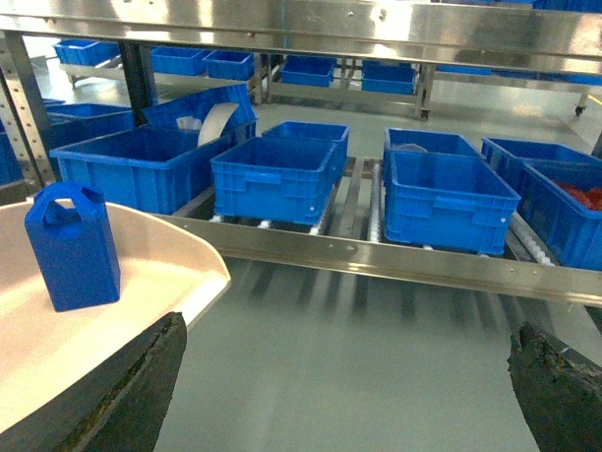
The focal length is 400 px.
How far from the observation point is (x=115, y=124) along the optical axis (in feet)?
5.704

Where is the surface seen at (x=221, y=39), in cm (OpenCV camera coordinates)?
(-16.5, -38.7, 83.3)

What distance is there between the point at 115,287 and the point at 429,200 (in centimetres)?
87.3

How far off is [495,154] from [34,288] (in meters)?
1.628

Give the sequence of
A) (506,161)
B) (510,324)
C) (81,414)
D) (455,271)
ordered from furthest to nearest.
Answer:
1. (506,161)
2. (510,324)
3. (455,271)
4. (81,414)

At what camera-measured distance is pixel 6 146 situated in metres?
1.296

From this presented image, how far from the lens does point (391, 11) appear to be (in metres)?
0.747

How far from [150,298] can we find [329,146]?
1225mm

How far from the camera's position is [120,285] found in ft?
1.057

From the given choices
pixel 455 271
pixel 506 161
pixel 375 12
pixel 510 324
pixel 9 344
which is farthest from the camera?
pixel 506 161

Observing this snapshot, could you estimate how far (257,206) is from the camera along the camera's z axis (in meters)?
1.164

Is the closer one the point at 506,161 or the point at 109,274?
the point at 109,274

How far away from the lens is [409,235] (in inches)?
42.49

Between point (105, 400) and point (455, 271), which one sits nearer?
point (105, 400)

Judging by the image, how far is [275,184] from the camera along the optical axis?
111.6cm

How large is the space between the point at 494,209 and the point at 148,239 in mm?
918

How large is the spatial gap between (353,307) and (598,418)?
122.4cm

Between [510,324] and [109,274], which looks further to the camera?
[510,324]

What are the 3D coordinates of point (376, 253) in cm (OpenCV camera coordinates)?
(19.9, 7.4, 103.9)

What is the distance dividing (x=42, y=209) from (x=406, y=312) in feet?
3.758

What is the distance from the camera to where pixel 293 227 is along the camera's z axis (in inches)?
47.51

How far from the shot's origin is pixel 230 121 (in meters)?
1.586

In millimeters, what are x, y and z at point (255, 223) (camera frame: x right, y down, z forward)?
(-141, -8, 1219)
